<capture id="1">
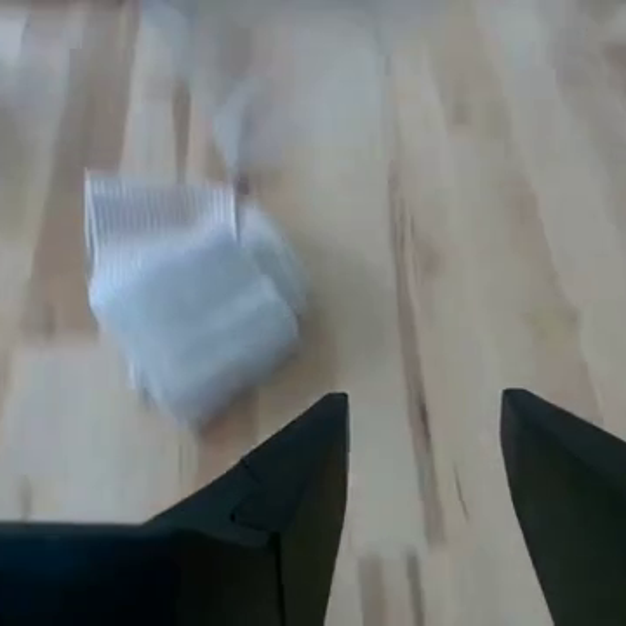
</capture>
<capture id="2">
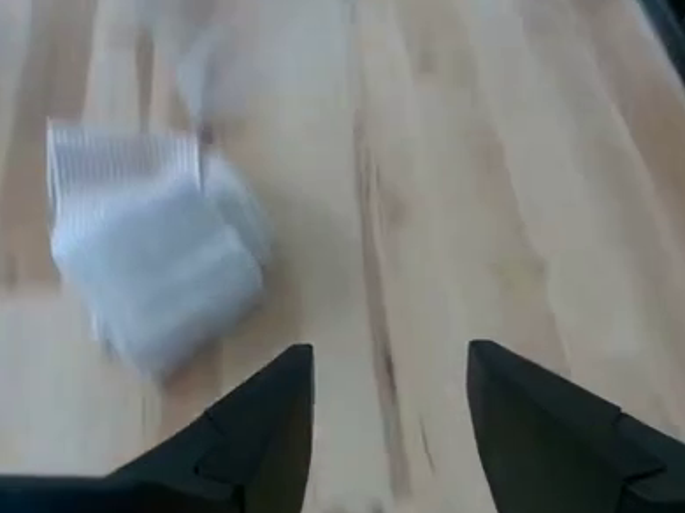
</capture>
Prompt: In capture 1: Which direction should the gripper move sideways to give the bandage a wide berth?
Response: Right

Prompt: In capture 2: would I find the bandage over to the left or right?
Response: Left

